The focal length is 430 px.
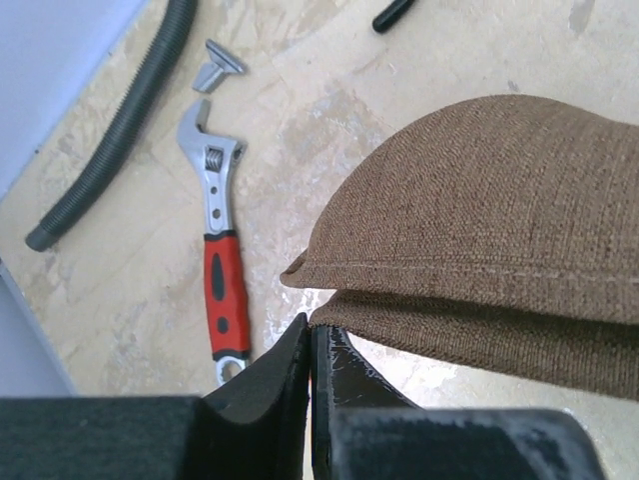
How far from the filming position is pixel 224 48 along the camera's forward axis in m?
0.396

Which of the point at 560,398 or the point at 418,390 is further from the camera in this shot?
the point at 418,390

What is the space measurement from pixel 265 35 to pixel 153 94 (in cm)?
11.9

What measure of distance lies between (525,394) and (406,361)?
3.29 inches

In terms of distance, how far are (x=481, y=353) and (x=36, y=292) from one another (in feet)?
1.650

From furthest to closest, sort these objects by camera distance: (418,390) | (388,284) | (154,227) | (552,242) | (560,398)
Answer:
(154,227) > (418,390) > (560,398) > (388,284) > (552,242)

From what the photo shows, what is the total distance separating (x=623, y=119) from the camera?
10.64 inches

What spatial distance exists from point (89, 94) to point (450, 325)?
0.481m

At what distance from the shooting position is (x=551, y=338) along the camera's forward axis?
0.091m

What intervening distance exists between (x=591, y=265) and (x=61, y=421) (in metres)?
0.086

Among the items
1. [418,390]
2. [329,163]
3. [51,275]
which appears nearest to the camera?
[418,390]

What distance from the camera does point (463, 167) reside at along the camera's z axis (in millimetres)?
111

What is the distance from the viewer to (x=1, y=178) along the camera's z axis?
51.4 centimetres

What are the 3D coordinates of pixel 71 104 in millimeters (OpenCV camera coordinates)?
(-265, -144, 470)

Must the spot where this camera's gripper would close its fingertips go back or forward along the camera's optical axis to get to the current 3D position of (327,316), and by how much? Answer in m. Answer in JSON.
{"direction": "back", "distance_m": 0.022}

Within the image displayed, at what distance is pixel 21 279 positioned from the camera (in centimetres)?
47.9

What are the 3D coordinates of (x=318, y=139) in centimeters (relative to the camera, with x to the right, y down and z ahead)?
(-0.1, -8.2, 35.5)

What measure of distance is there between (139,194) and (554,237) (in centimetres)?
40.6

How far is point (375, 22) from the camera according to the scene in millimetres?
330

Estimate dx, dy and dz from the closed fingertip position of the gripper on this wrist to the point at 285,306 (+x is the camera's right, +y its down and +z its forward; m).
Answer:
(-0.028, 0.028, 0.208)

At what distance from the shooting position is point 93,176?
1.375 feet

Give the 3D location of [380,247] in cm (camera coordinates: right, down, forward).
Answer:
(1.6, 0.2, 11.4)

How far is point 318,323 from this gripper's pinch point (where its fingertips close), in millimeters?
22

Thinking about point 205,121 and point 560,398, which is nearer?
point 560,398

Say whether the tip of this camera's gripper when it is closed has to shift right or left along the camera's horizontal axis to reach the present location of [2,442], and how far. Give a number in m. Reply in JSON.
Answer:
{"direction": "left", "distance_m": 0.024}

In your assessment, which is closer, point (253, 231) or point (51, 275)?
point (253, 231)

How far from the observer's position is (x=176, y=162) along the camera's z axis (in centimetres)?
40.9
